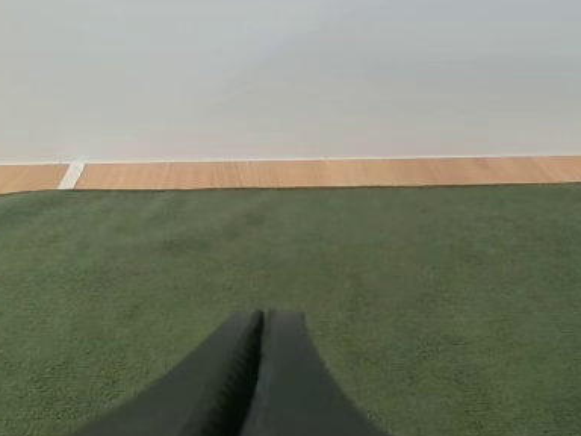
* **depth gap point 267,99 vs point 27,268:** 10.0 cm
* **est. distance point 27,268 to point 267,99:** 21.3 cm
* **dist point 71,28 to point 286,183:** 19.5 cm
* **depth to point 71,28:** 43.3 cm
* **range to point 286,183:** 45.9 cm
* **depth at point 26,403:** 28.3 cm
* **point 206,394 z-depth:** 8.3 cm
